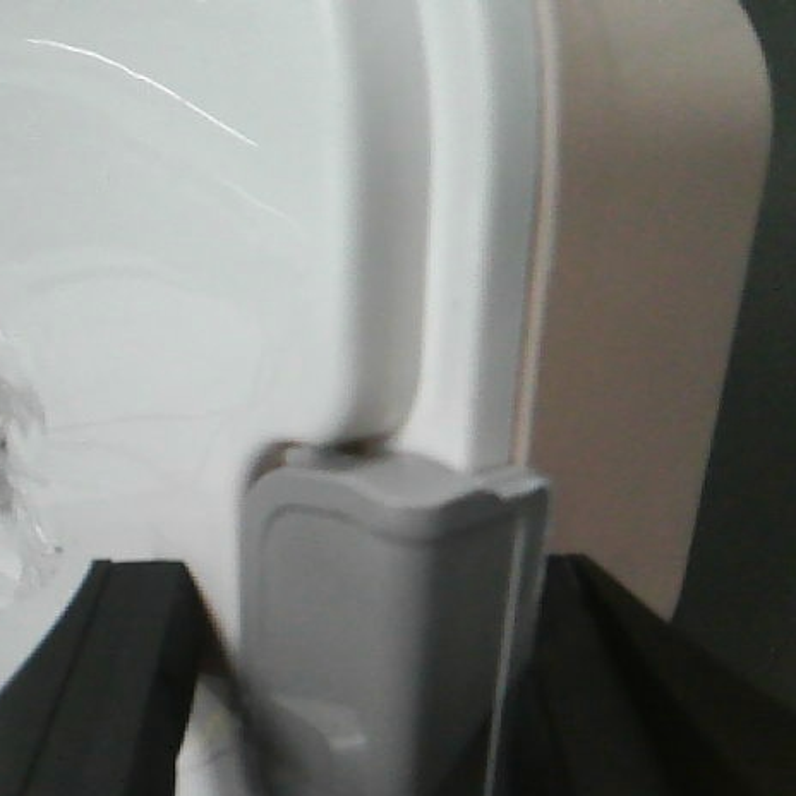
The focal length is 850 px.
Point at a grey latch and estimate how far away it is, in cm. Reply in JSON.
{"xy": [391, 566], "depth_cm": 7.5}
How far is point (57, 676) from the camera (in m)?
0.086
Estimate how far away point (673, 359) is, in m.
0.105
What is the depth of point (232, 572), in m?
0.097
